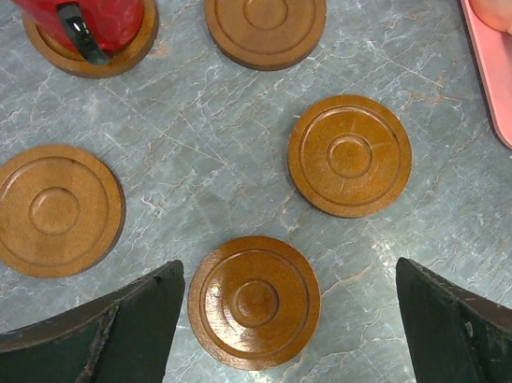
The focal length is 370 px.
With x growing to the right, is centre_x minus the shiny red mug located at (x=70, y=22)'s x greater than zero?
A: yes
B: no
-> A
If the shiny red mug located at (x=70, y=22) slid straight toward the gripper, which way would it move across this image, right or left?
A: left
B: right
-> B
